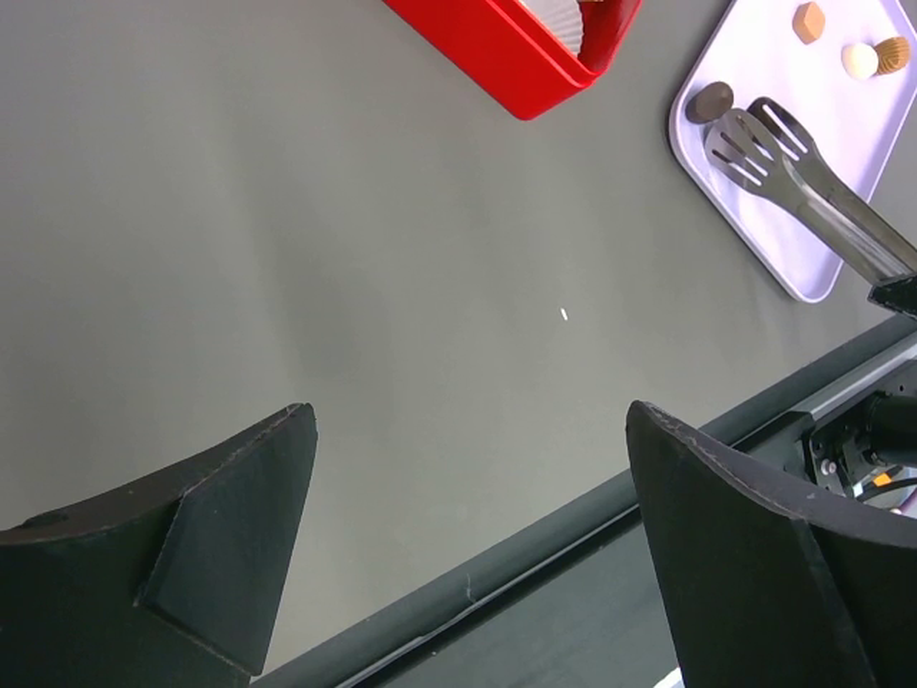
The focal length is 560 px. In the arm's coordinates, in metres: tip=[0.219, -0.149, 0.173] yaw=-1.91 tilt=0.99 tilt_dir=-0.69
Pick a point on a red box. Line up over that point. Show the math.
Red box: at (495, 39)
Going straight down, the gripper lands at: (330, 392)
Error right in the image ≈ 0.073 m
Error up in the image ≈ 0.182 m
Image right, in the arm's axes = (cos(yaw), sin(yaw)) = (cos(-1.91), sin(-1.91)) = (-0.333, -0.943)
Image up, in the arm's axes = (-sin(yaw), cos(yaw)) = (0.943, -0.333)
Move = error right · image right + error up · image up = 0.073 · (-0.333, -0.943) + 0.182 · (0.943, -0.333) = (0.147, -0.129) m
New position = tip + move = (0.219, -0.149) + (0.147, -0.129) = (0.366, -0.278) m
Distance to move = √(0.147² + (-0.129)²) = 0.196 m
Lined up before moving (within 0.02 m)? 0.196 ≥ 0.02, so no
